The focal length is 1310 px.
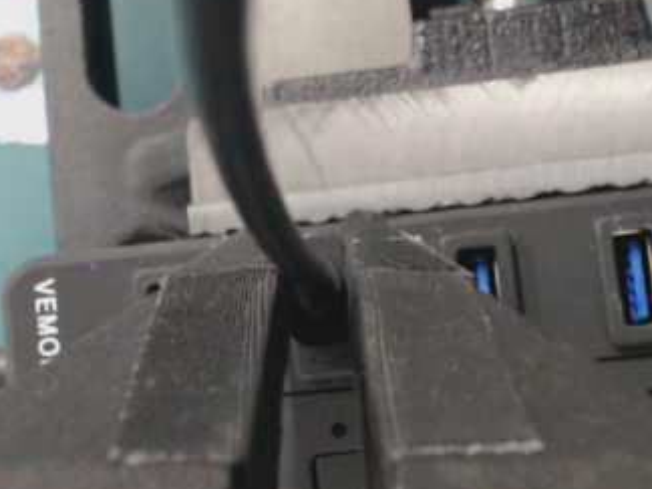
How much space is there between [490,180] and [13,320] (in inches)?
2.66

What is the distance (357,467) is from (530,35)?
66mm

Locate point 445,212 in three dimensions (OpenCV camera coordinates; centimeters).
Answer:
(1.6, -0.4, 17.8)

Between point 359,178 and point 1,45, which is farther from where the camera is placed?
point 1,45

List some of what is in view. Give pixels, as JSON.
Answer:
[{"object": "USB", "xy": [314, 306]}]

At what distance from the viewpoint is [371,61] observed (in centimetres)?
20.8

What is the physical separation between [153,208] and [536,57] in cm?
7.4

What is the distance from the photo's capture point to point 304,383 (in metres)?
0.17

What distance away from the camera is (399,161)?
7.07 inches

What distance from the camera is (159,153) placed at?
225 millimetres

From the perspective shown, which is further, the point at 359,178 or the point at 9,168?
the point at 9,168

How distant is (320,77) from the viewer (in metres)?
0.19

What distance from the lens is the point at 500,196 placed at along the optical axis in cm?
17.8

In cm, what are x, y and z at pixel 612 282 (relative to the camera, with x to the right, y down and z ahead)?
(3.8, 0.5, 17.3)

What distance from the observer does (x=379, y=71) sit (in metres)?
0.19

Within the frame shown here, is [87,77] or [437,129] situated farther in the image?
[87,77]

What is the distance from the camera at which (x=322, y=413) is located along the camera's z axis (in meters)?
0.17
